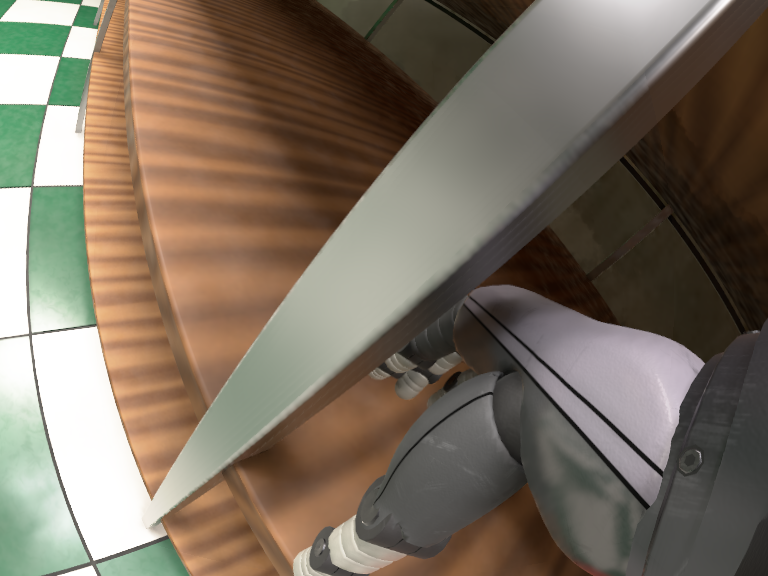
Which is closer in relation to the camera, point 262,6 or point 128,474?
point 128,474

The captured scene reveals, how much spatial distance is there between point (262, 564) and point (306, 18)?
1574mm

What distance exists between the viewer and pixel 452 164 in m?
0.070

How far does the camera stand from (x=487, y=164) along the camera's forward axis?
0.214 ft

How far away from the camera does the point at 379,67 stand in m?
1.163

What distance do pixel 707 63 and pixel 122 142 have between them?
1.112 metres

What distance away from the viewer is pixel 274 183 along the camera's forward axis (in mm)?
338

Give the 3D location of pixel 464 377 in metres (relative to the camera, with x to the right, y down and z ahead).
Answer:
(0.042, 0.047, 0.187)

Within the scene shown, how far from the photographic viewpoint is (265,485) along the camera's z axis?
168 millimetres

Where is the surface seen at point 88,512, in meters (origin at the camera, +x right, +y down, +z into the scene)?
(-0.672, 0.511, 0.538)

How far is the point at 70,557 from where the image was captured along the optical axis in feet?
1.443

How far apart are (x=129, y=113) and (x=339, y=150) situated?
10.91 inches

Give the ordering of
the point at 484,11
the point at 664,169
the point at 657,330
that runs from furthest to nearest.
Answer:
the point at 657,330 > the point at 484,11 > the point at 664,169

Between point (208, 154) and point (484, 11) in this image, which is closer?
point (208, 154)

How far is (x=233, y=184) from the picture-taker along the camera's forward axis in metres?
0.299

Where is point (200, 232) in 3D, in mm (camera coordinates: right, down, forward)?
(-133, -40, 244)

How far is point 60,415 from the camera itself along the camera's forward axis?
62.1 centimetres

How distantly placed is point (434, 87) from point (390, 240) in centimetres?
228.1

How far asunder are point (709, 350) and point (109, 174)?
2.273 metres

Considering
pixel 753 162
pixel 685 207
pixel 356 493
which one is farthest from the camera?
pixel 685 207

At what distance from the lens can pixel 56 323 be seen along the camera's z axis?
0.733m

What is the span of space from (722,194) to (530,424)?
626 millimetres

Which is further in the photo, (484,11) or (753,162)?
(484,11)
